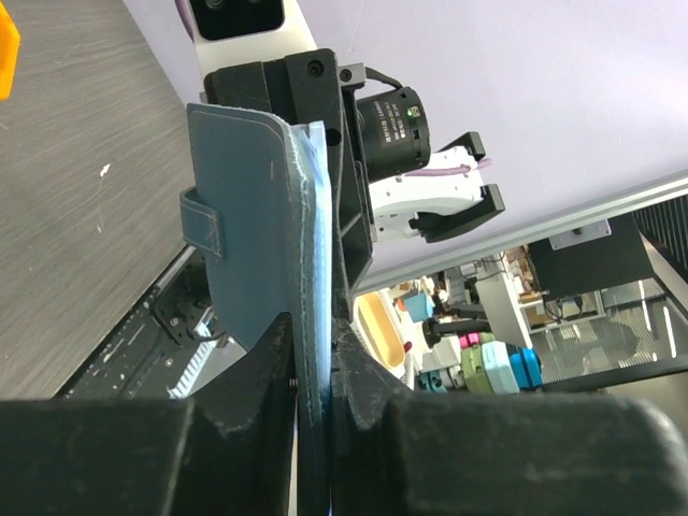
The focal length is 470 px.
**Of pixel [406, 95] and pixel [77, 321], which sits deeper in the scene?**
pixel [77, 321]

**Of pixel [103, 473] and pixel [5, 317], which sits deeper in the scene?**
pixel [5, 317]

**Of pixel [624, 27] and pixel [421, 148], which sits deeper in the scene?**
pixel [624, 27]

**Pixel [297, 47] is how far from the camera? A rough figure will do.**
0.22 meters

